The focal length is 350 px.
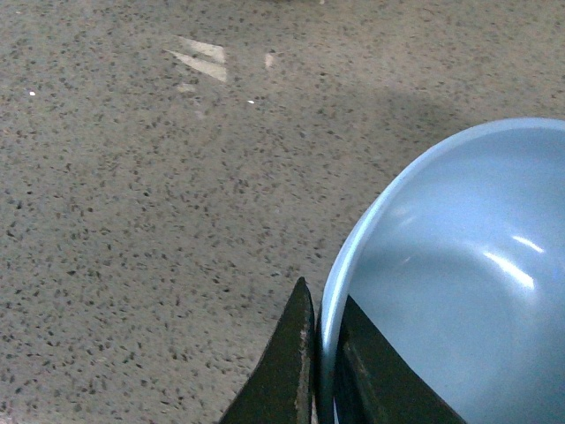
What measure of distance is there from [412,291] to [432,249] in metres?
0.017

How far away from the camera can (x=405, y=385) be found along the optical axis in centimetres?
6.3

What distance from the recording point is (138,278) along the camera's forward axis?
0.485 ft

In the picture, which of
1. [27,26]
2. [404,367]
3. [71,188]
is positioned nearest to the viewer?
[404,367]

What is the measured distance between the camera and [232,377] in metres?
0.140

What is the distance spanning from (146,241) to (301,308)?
94mm

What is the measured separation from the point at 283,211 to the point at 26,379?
12.3 cm

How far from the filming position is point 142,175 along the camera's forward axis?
0.523 feet

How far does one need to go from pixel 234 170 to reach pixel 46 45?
0.384 feet

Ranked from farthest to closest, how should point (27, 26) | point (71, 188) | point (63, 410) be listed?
point (27, 26) > point (71, 188) > point (63, 410)

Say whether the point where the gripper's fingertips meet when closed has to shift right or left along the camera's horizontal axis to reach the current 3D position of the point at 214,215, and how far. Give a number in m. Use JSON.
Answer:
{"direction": "left", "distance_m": 0.039}

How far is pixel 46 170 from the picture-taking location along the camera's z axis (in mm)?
158

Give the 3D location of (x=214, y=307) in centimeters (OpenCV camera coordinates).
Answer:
(-2.8, 3.8, 14.6)

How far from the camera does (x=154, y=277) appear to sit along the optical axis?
0.148 meters

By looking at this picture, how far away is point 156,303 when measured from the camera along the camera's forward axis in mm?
146

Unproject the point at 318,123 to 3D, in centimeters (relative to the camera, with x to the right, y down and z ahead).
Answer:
(1.7, -4.5, 16.9)

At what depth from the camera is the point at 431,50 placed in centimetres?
18.2

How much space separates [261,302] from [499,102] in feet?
0.503

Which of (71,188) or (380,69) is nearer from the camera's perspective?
(71,188)

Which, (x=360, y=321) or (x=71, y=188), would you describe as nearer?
(x=360, y=321)

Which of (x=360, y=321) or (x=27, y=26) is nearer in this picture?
(x=360, y=321)

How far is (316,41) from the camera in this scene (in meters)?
0.181

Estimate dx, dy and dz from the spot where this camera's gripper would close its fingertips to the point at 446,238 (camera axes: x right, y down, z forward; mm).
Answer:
(50, -14, 24)

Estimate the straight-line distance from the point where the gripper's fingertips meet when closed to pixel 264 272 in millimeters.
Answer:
52

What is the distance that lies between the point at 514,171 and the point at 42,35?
220 mm

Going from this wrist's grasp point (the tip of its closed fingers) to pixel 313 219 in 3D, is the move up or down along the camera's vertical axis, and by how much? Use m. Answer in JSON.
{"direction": "up", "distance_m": 0.020}

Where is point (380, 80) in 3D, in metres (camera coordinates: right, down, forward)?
(0.049, -0.069, 0.176)
